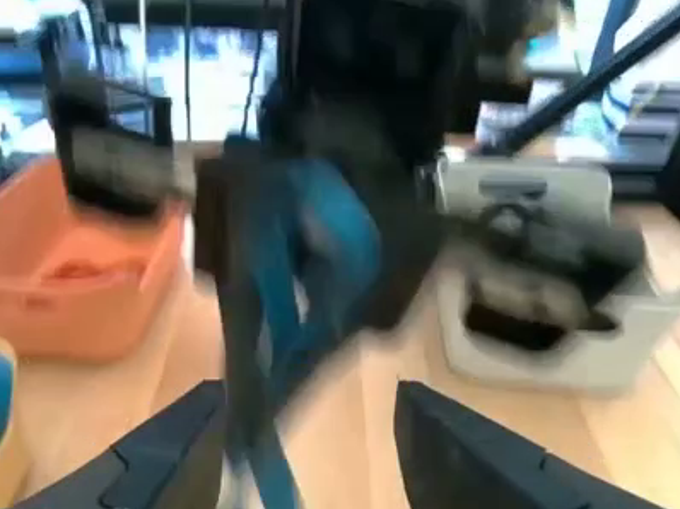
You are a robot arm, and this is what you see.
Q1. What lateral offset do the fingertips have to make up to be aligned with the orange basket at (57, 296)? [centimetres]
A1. left 14.4

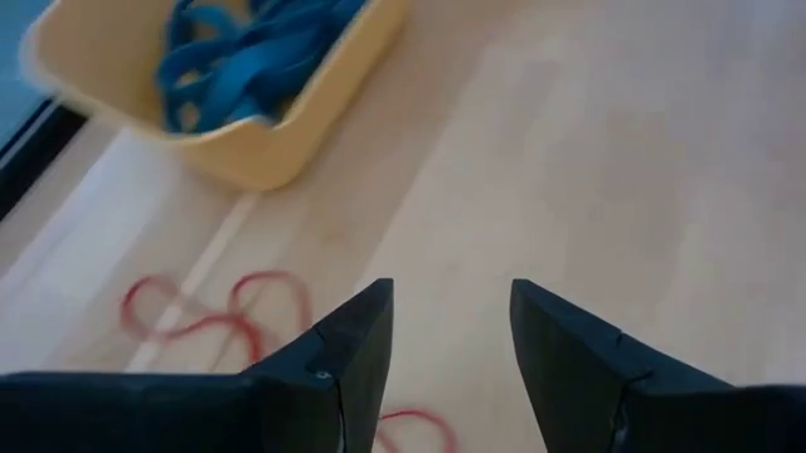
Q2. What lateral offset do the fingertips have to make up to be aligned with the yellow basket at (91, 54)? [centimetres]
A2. left 18.5

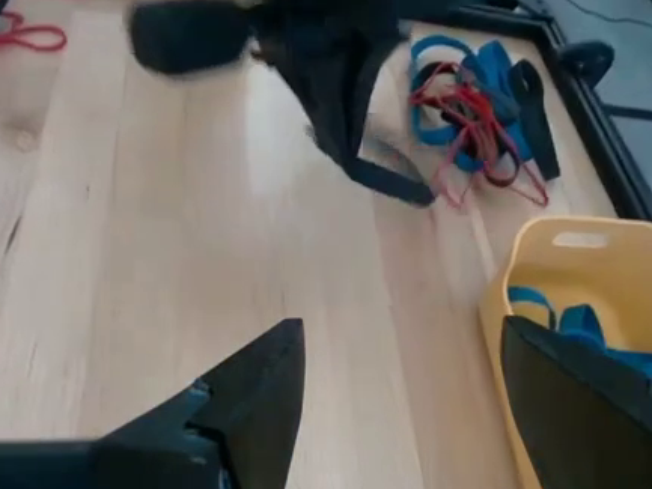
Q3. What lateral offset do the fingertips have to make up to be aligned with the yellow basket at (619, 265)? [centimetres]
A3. right 18.4

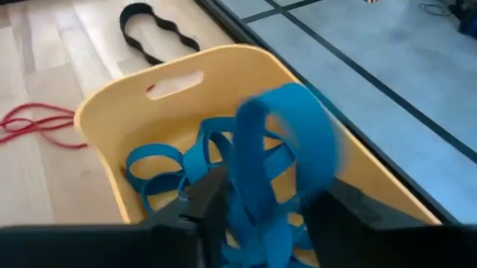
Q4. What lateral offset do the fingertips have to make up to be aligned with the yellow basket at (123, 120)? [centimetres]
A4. left 9.5

